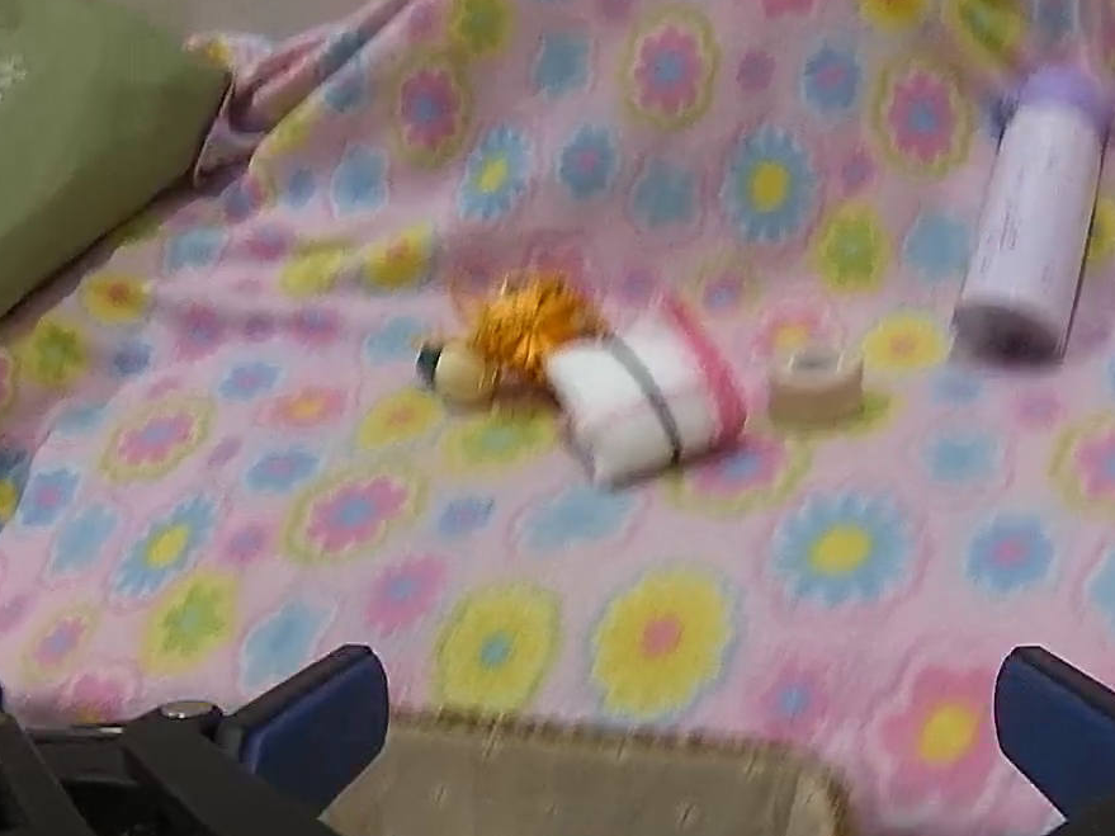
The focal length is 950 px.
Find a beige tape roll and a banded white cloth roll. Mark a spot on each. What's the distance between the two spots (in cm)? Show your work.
Beige tape roll: at (818, 385), depth ≈ 45.7 cm
Banded white cloth roll: at (650, 396), depth ≈ 43.6 cm
Gap in the image plane ≈ 8.0 cm
Depth gap = 45.7 − 43.6 = 2.1 cm
Distance = √(gap in the image plane² + depth gap²) = √(8.0² + 2.1²) = 8.3 cm
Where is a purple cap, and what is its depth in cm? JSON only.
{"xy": [1052, 86], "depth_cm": 53.0}
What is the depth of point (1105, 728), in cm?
9.6
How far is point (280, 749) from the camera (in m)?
0.095
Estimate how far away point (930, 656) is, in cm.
33.2
